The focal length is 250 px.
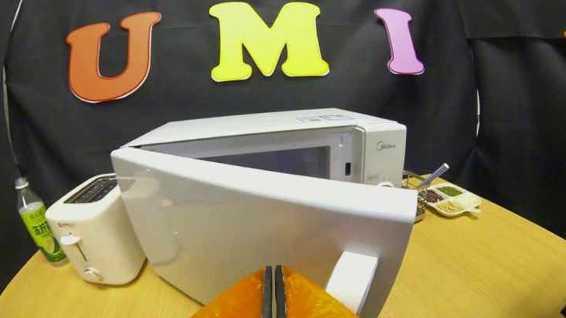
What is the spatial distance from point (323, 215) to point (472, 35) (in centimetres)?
115.2

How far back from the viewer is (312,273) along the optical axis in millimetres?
150

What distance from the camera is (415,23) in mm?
708

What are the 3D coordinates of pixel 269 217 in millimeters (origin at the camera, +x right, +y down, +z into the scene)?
(-8, 41, 149)

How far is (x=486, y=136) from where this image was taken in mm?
770

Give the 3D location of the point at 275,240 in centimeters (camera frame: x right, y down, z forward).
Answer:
(-0.5, 6.0, 15.3)

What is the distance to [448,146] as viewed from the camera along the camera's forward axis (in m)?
0.825

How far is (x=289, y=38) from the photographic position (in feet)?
2.183

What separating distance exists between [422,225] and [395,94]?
1.699ft

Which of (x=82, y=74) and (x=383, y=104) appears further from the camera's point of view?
(x=383, y=104)

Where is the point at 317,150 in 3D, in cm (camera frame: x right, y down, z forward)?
(5.1, -1.5, 36.2)

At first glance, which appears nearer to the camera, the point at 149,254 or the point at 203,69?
the point at 149,254

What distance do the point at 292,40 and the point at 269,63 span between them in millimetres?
112

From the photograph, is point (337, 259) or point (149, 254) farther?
point (149, 254)

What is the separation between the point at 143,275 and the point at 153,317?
106mm

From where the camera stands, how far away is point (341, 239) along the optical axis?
0.432 ft

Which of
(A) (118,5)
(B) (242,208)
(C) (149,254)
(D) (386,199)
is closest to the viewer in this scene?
(D) (386,199)

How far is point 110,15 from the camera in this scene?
1.594 ft

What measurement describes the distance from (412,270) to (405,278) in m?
0.026

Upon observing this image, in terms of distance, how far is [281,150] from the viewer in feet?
1.079

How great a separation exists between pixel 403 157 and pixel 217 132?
0.265 meters

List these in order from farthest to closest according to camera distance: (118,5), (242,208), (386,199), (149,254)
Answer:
(118,5) → (149,254) → (242,208) → (386,199)

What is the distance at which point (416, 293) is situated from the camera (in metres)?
0.274
